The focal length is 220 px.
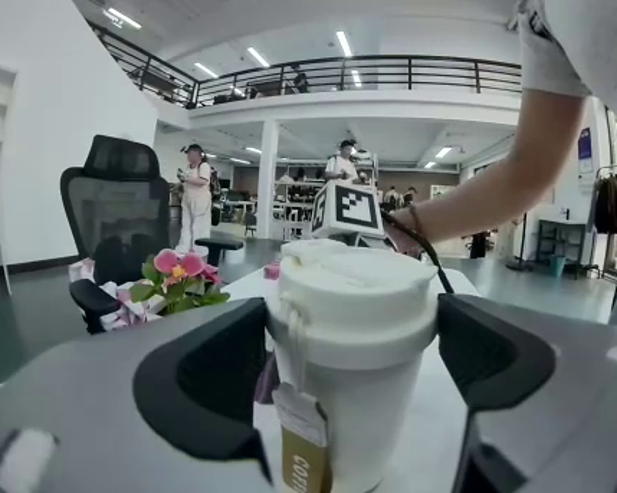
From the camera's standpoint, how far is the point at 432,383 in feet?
0.787

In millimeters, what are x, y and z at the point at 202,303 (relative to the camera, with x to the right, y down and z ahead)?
(-132, 74, 270)

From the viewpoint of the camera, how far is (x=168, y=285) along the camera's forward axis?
9.81 inches

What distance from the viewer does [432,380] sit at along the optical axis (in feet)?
0.804

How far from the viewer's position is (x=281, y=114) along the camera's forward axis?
3578mm

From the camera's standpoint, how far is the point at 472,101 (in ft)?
7.759

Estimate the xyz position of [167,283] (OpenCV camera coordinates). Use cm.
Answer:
(-16.6, 4.9, 24.8)

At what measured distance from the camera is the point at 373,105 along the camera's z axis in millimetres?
3005

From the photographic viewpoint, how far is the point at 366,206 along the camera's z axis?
0.233m

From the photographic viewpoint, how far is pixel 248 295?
54.2cm

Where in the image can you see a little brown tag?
(302, 462)
